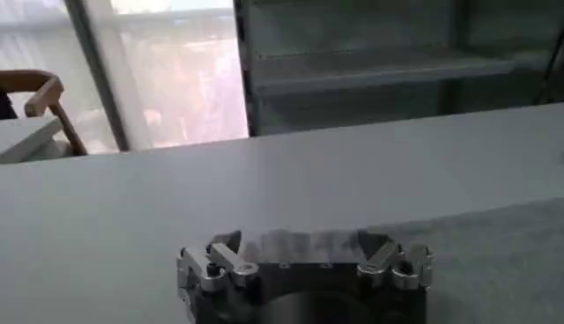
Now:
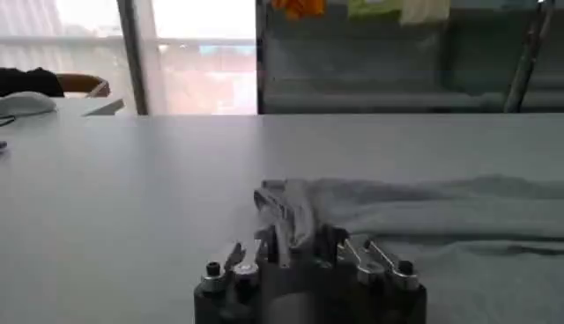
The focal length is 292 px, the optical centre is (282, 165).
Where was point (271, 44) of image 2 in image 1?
[254, 13]
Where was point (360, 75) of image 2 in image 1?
[363, 42]
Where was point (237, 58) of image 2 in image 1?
[214, 33]
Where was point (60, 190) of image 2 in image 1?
out of view
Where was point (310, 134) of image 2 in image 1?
[345, 183]
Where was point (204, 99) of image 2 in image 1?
[181, 86]
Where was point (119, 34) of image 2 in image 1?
[65, 13]
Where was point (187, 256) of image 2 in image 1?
out of view
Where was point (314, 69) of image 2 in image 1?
[307, 40]
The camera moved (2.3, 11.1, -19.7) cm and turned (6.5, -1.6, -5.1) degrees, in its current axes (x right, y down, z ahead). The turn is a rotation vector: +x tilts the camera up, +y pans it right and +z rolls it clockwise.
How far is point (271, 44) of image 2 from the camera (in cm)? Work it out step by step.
Match in image 1: (254, 13)
Lens distortion: small
Without the rotation = (254, 13) rotated by (-6.5, 1.6, 5.1) degrees = (275, 52)
Parallax in y = 52 - 44 = 8 px, too small to triangulate
Depth ~ 139.8 cm
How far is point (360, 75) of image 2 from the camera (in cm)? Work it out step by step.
Match in image 1: (363, 42)
Lens distortion: small
Without the rotation = (363, 42) rotated by (-6.5, 1.6, 5.1) degrees = (377, 86)
Parallax in x = 377 - 360 = 17 px
Pixels from centre = 377 - 282 = 95 px
Depth = (focal length * move right - pixels from centre * move ahead) / parallax = (292 * 2.3 - 95 * (-19.7)) / 17 = (671.6 - (-1871.5)) / 17 = 2543.1 / 17 = 149.6 cm
